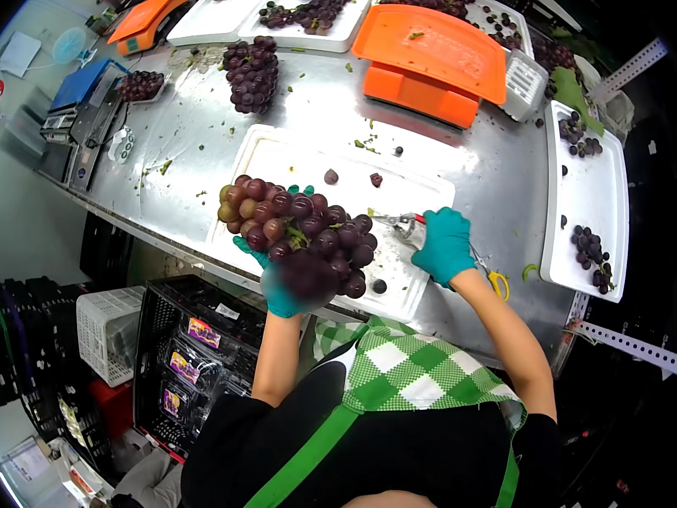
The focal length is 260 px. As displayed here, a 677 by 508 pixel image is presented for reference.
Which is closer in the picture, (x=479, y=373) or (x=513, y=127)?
(x=479, y=373)

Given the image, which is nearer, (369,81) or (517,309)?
(369,81)

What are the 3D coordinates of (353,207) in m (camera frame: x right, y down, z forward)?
(0.028, -0.087, 0.482)

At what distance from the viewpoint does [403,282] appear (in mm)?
475

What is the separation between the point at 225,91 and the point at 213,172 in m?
0.23

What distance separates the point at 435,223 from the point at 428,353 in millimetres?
216

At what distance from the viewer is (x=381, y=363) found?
0.21 m

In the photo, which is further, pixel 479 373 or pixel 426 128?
pixel 426 128

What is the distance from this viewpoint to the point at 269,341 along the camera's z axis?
0.37 metres

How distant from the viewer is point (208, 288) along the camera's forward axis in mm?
699

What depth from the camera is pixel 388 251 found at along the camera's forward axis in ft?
1.56

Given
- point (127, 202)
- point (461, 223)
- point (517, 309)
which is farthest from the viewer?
point (127, 202)

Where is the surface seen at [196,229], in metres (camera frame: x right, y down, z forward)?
(-0.321, -0.058, 0.528)

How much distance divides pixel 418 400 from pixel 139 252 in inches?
82.35

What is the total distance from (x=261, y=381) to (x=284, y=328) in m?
0.09

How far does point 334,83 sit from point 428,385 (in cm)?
60.6

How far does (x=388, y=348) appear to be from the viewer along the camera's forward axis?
23.1cm

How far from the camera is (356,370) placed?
207 millimetres

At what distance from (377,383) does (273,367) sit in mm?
209

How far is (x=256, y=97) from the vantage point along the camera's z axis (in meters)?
0.44

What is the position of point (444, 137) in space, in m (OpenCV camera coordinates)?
(0.233, -0.255, 0.494)

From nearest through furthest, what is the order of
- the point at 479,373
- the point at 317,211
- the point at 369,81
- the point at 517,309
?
the point at 479,373
the point at 317,211
the point at 369,81
the point at 517,309

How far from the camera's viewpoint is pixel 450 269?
0.33m
